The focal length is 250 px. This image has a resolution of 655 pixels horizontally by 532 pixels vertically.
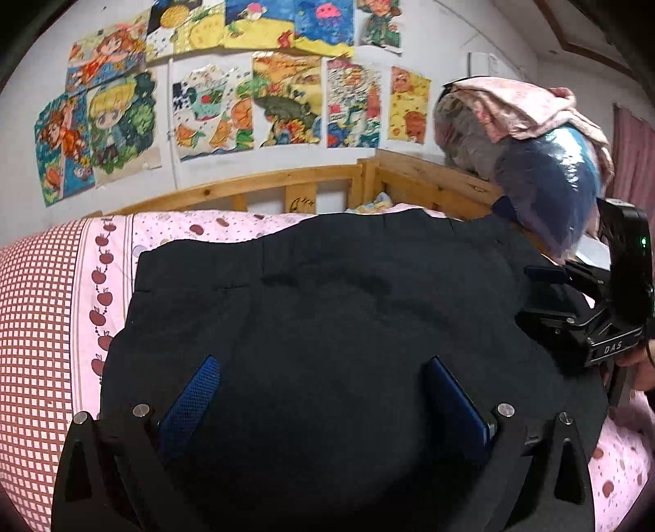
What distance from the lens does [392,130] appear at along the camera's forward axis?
0.918m

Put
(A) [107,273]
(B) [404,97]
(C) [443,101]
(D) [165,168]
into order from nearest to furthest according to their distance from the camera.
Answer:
(A) [107,273], (C) [443,101], (D) [165,168], (B) [404,97]

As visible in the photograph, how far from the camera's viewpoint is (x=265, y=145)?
2.424 ft

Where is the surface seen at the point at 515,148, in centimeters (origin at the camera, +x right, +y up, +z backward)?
(40.4, 28.8, -36.2)

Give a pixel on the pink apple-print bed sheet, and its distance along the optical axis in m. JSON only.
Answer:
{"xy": [163, 228], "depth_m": 0.268}

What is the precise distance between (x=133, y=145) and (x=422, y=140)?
1.195 metres

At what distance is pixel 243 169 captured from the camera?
75.0 centimetres

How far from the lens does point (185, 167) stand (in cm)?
65.0

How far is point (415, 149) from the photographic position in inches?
40.42

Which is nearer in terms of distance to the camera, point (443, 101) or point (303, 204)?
point (443, 101)

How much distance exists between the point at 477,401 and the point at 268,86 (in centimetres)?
90.5

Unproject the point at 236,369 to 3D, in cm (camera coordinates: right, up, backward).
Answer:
(-4.3, -4.2, -11.7)

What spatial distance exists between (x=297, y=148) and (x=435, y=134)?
0.473 meters

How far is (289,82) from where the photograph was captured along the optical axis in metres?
0.641

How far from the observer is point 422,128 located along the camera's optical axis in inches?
38.24

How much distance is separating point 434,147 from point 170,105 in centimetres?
117.7

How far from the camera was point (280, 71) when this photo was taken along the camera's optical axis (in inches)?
23.73

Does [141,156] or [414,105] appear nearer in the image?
[141,156]
